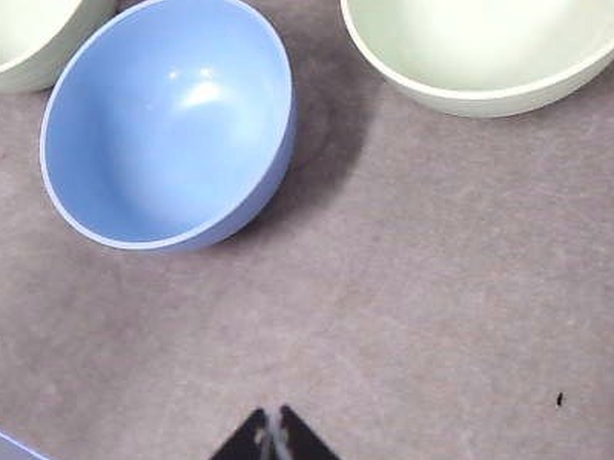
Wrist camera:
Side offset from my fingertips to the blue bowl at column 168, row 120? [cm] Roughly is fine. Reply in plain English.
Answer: That's 6 centimetres left.
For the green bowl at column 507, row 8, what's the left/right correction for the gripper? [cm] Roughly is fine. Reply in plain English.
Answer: 12 centimetres right, approximately.
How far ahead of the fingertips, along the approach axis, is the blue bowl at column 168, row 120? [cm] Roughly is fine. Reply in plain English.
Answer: About 29 centimetres along the axis.
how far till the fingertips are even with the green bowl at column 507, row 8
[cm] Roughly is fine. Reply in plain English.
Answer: About 26 centimetres along the axis.
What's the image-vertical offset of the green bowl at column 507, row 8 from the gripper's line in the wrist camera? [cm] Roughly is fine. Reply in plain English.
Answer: About 8 centimetres up.
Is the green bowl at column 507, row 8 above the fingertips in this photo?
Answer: Yes.
